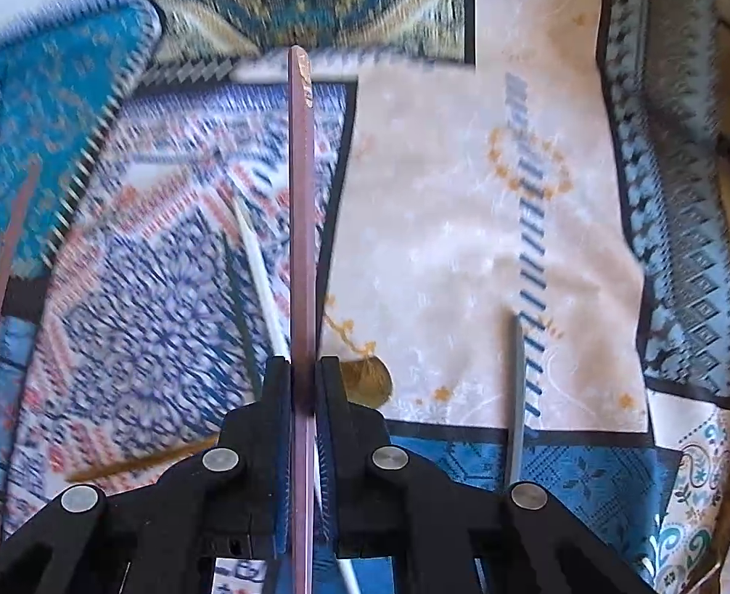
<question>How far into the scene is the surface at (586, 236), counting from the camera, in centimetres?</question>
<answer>21.4 centimetres</answer>
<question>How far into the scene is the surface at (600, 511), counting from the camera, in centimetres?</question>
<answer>17.6 centimetres</answer>
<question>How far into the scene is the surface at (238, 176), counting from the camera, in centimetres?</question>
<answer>24.1 centimetres</answer>
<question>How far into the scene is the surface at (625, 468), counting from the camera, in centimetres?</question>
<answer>17.5 centimetres</answer>
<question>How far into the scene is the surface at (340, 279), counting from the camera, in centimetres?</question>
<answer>21.8 centimetres</answer>
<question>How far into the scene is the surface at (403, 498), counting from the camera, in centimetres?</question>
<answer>7.4 centimetres</answer>
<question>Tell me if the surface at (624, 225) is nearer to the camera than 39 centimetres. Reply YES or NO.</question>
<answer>YES</answer>
